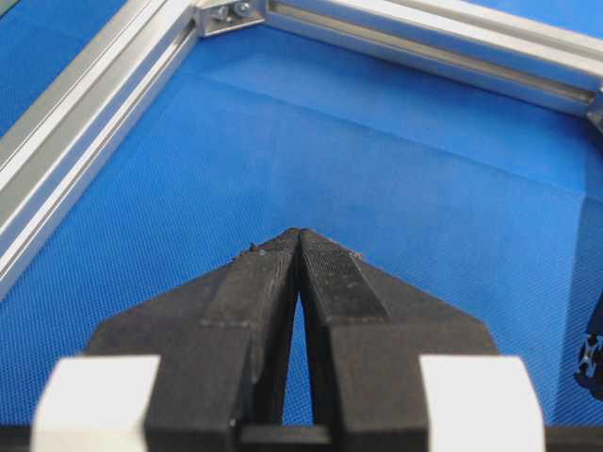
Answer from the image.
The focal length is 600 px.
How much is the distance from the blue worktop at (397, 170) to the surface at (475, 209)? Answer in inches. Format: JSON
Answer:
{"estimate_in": 1.5}
